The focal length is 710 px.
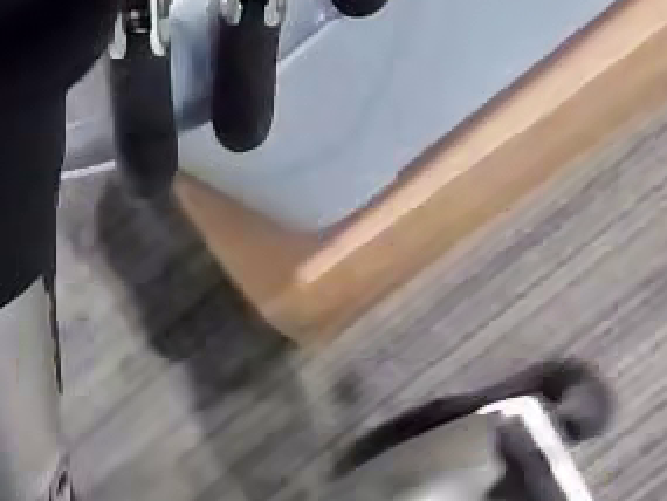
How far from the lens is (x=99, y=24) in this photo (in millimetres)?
62

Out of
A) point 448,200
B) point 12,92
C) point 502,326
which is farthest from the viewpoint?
point 502,326

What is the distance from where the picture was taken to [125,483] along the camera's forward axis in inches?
23.75

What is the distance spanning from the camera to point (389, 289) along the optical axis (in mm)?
598

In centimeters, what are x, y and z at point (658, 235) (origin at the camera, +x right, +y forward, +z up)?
(23.6, 61.2, 1.4)

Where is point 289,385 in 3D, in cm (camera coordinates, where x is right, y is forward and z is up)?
(-3.8, 60.8, -11.1)

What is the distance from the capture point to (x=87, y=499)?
60.3cm

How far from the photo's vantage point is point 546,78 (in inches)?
17.15

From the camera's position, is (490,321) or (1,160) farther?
(490,321)

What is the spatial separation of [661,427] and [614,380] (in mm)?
41

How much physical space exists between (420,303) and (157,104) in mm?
478

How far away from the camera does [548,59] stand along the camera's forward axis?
0.44 meters

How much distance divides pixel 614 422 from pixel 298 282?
0.949 ft

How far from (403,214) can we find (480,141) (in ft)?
0.19

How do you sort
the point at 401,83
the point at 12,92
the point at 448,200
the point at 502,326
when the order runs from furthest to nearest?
the point at 502,326
the point at 448,200
the point at 401,83
the point at 12,92

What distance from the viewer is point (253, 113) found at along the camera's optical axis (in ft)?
0.57

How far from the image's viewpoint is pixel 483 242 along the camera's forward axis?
24.38 inches

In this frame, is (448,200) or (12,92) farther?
(448,200)

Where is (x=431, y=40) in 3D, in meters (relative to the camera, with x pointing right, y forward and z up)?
(0.042, 0.328, 0.093)

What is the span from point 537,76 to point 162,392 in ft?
1.27

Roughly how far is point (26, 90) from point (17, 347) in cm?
3.3

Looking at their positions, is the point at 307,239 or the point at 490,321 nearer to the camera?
the point at 307,239

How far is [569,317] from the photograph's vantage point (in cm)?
60.4
